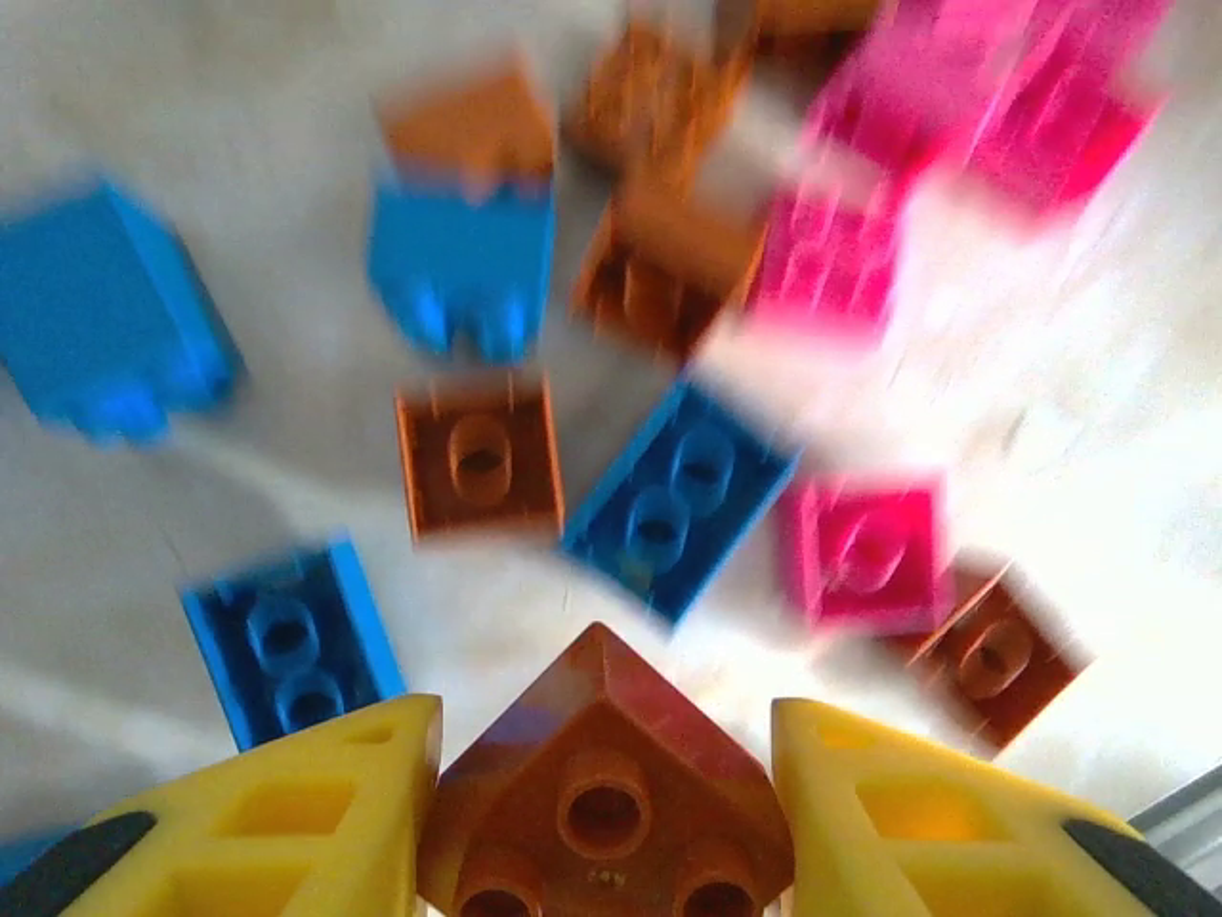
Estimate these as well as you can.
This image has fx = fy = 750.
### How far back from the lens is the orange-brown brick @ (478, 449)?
15.9 cm

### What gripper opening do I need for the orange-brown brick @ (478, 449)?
3.2 cm

